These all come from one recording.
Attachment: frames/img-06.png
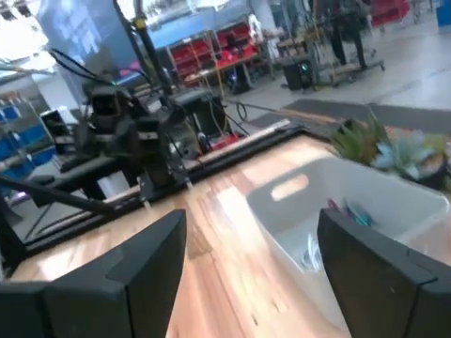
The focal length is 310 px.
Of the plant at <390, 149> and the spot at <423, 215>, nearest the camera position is the spot at <423, 215>.
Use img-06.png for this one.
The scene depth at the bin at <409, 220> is 12.2 inches.
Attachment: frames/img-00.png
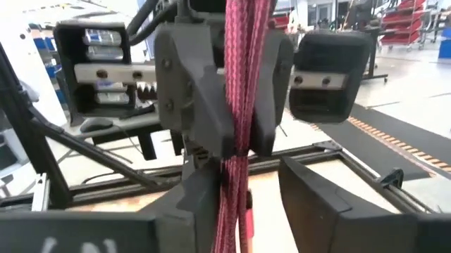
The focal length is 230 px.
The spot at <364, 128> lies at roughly 102.7 inches from the camera.
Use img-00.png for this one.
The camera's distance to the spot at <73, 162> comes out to 110.9 inches.
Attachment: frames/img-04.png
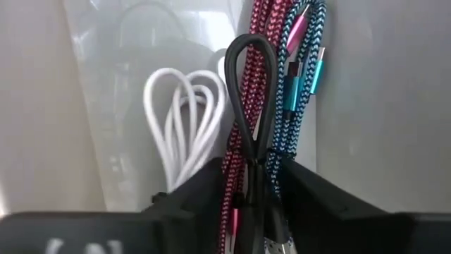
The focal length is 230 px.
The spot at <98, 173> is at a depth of 4.5 inches.
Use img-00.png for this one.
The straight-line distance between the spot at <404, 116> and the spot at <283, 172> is 135.6 inches.
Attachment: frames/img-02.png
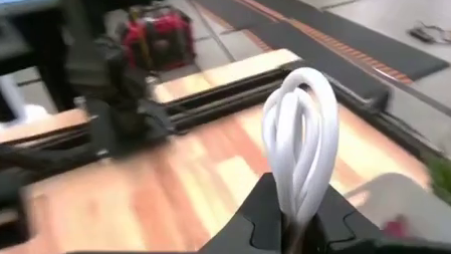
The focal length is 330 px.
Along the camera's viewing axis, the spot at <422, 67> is 91.4 inches out.
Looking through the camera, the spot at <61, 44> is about 32.4 inches away.
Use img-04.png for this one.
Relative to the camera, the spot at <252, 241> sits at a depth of 3.4 inches.
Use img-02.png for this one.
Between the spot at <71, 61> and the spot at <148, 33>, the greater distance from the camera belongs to the spot at <148, 33>.
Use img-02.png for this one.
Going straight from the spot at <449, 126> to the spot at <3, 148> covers 82.4 inches.
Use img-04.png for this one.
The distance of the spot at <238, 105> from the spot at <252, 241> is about 2.1 inches.
